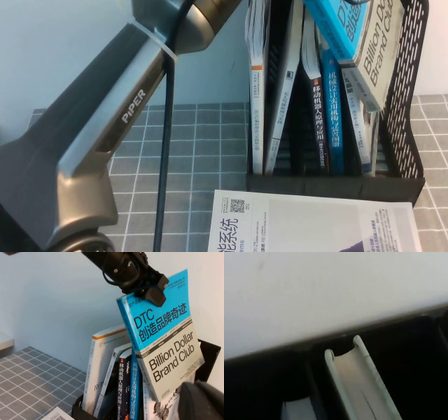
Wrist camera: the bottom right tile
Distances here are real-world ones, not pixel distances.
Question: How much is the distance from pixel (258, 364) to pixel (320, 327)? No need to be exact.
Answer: 44 mm.

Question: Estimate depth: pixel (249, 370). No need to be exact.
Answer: 306 mm.

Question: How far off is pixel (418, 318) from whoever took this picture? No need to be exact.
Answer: 338 mm.

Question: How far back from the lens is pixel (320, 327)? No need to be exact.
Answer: 321 mm.

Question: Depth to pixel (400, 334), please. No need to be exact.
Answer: 336 mm.

